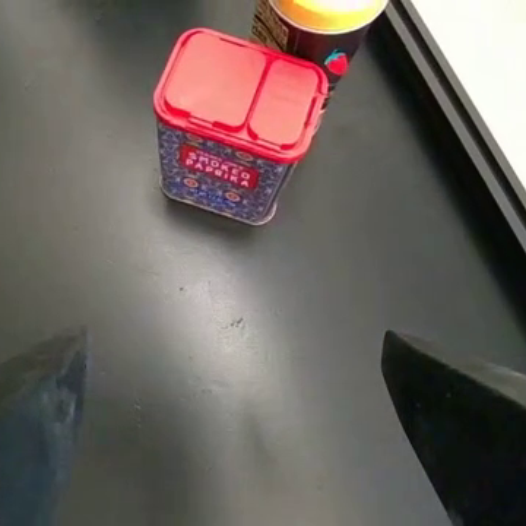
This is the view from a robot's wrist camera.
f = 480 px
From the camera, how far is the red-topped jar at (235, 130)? 0.188 m
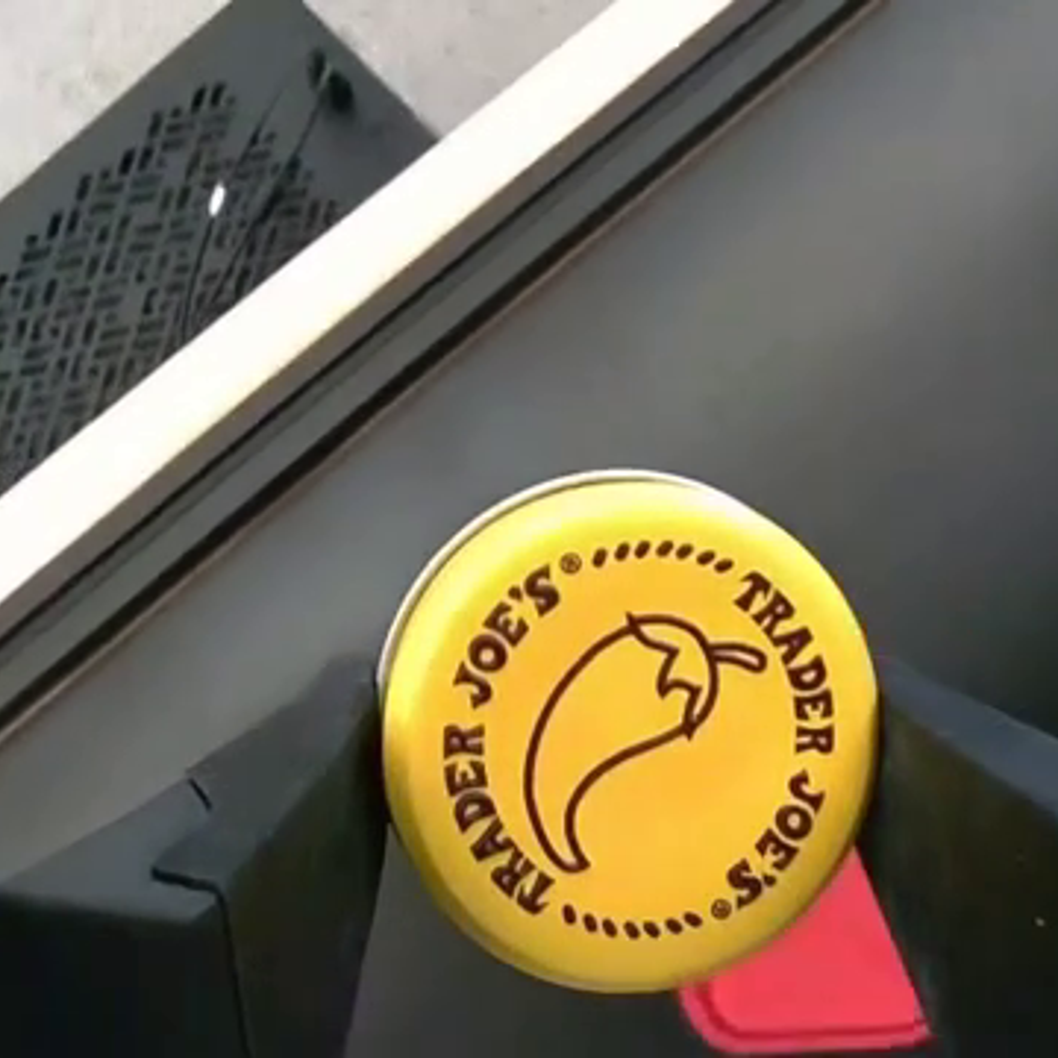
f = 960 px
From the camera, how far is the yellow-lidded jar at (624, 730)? 0.088 m
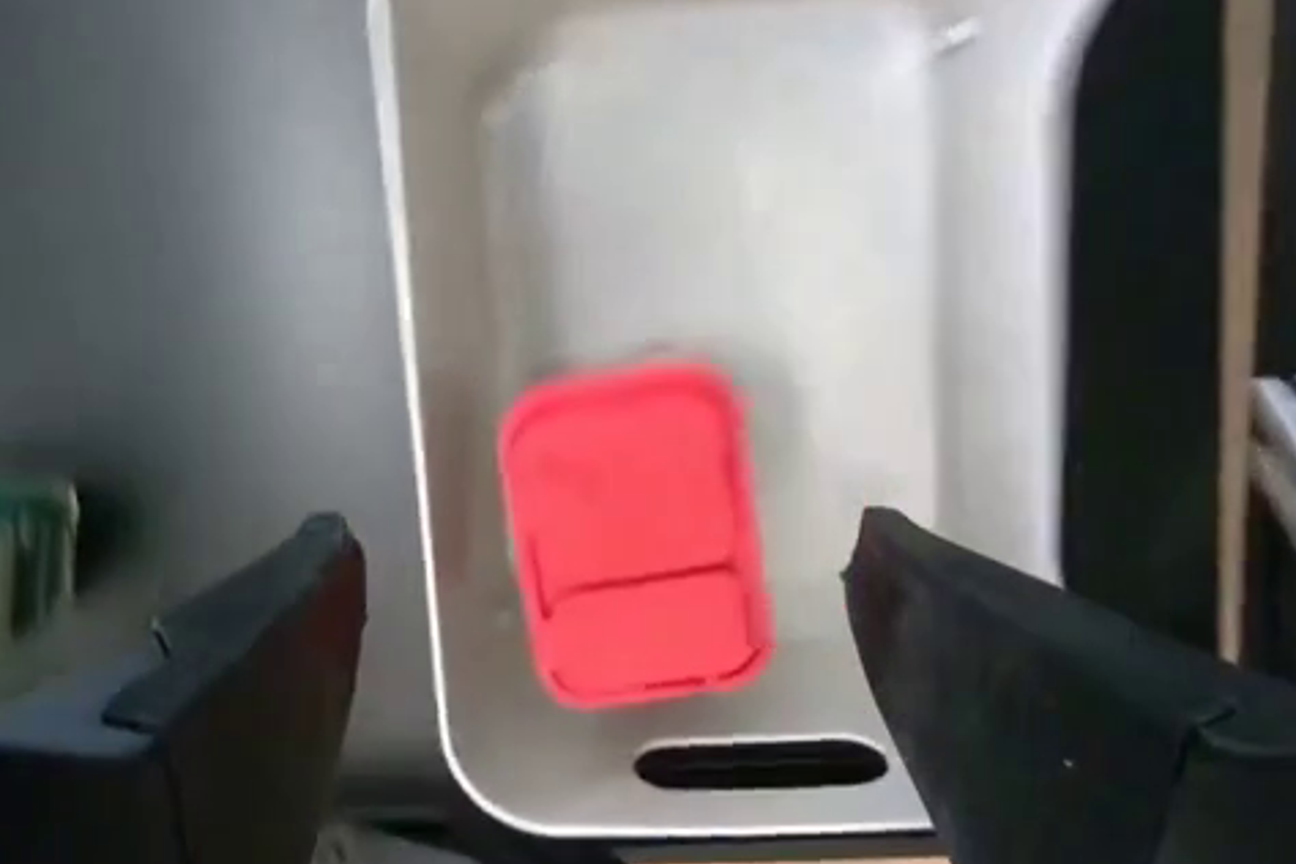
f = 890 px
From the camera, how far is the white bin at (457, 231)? 0.240 m
